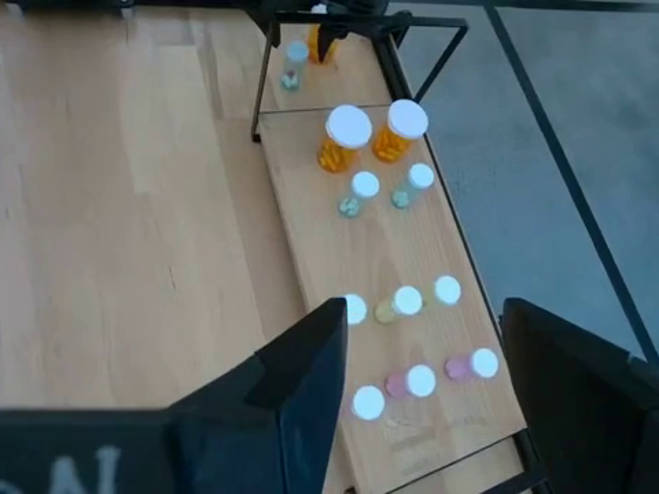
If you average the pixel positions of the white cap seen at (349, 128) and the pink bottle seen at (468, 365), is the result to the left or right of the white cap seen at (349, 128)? right
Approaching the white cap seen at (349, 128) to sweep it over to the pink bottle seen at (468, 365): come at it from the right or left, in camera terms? left
